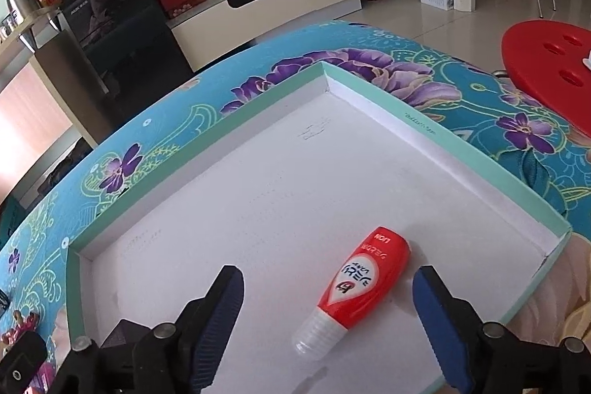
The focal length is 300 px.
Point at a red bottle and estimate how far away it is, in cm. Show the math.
Position in the image: (375, 266)
Edge pixels: (332, 279), (370, 312)
Span in the image = √((370 − 332)² + (312 − 279)²) = 50 px
True span ≈ 2.4 cm
Depth = focal length × true span ÷ span in the image = 300 × 2.4 ÷ 50 = 14.4 cm
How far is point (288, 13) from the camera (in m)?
1.200
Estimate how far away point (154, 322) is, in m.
0.170
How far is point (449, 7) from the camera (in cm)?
130.4
